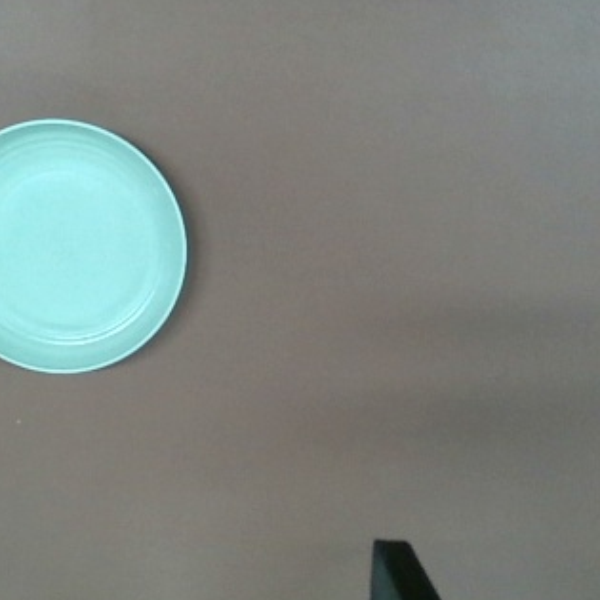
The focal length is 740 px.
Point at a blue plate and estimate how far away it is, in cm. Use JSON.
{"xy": [60, 246], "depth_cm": 58.9}
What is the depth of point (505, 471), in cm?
64.4
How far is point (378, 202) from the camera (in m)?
0.591
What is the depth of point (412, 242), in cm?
59.9
